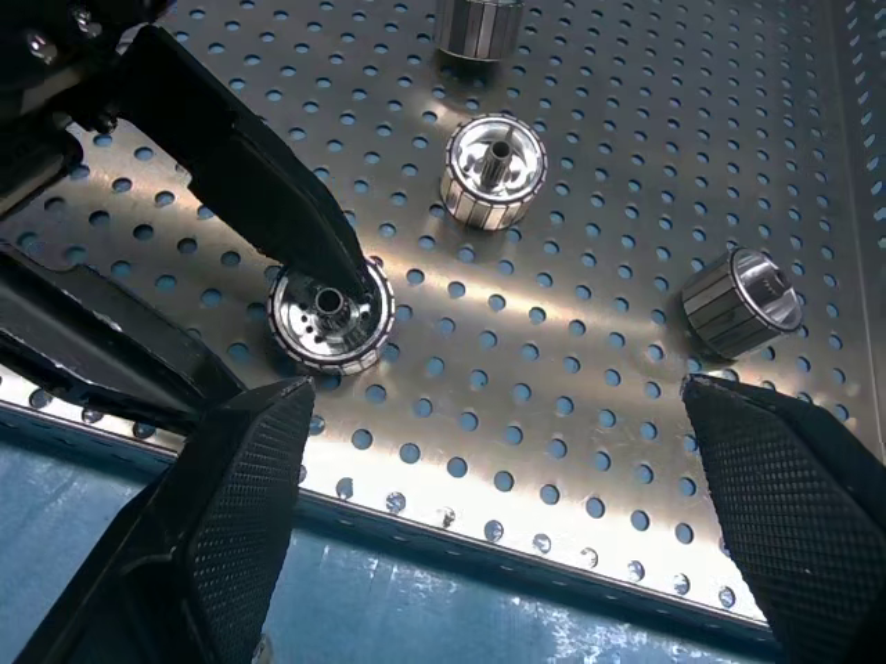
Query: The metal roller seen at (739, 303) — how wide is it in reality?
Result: The metal roller seen at (739, 303): about 40 mm.
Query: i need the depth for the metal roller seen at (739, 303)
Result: The metal roller seen at (739, 303) sits about 204 mm away.
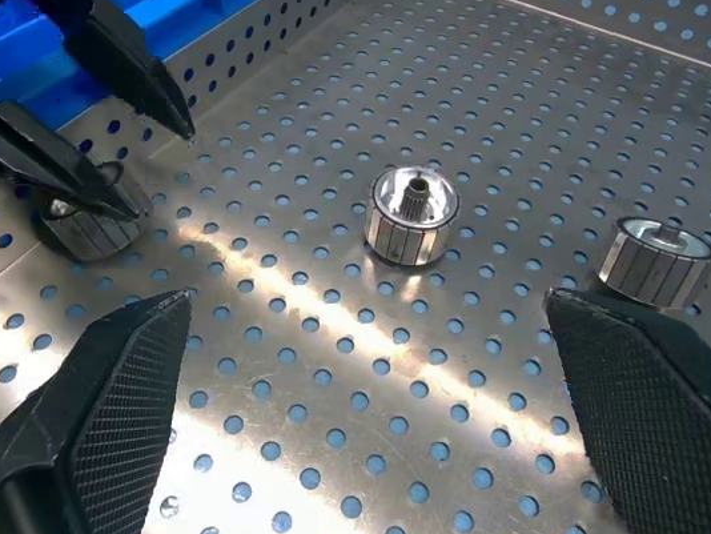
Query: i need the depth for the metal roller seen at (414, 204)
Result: The metal roller seen at (414, 204) sits about 212 mm away.
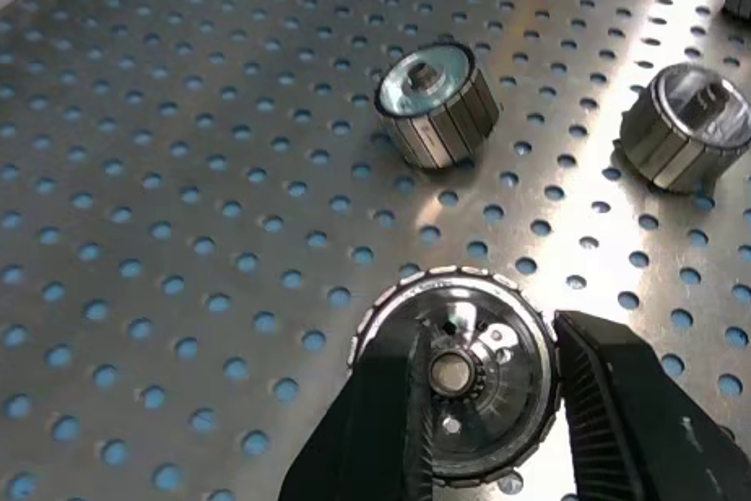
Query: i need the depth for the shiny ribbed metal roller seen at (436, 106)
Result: The shiny ribbed metal roller seen at (436, 106) sits about 199 mm away.
